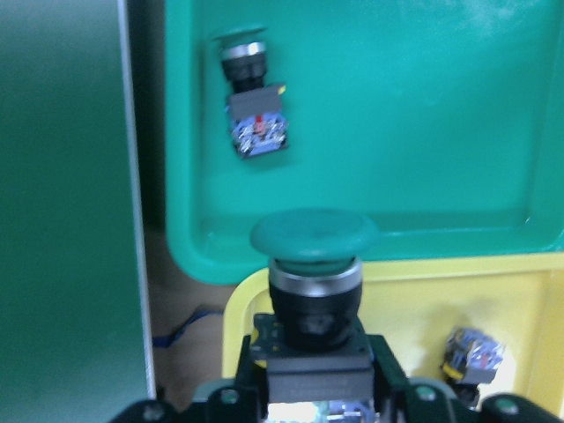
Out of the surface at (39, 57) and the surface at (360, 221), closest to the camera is the surface at (360, 221).
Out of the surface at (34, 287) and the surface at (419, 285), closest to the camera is the surface at (34, 287).
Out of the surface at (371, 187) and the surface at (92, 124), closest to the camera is the surface at (92, 124).
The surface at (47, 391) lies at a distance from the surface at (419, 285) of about 27.3 cm.
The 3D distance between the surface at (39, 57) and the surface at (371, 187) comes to 22.6 cm.
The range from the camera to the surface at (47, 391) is 21.5 cm.
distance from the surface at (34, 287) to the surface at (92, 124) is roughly 8.7 cm
